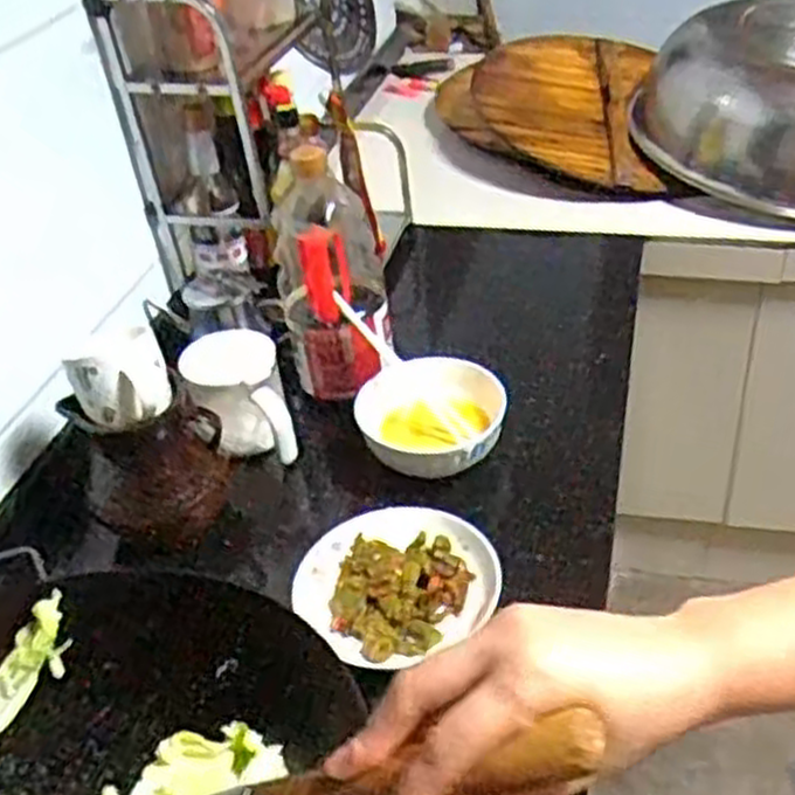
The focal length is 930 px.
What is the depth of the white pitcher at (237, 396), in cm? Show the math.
Endpoints: (221, 331), (250, 458)
Physical span ≈ 14.1 cm
Span in the image = √((250 - 221)² + (458 - 331)²) = 130 px
Distance = focal length × physical span / span in the image = 930 × 14.1 / 130 = 100.9 cm
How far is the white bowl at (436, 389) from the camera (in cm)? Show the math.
Endpoints: (353, 413), (506, 413)
Physical span ≈ 16.3 cm
Span in the image = 506 - 353 = 153 px
Distance = focal length × physical span / span in the image = 930 × 16.3 / 153 = 99.1 cm
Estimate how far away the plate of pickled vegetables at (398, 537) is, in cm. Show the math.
Endpoints: (291, 586), (502, 586)
Physical span ≈ 18.9 cm
Span in the image = 502 - 291 = 211 px
Distance = focal length × physical span / span in the image = 930 × 18.9 / 211 = 83.3 cm
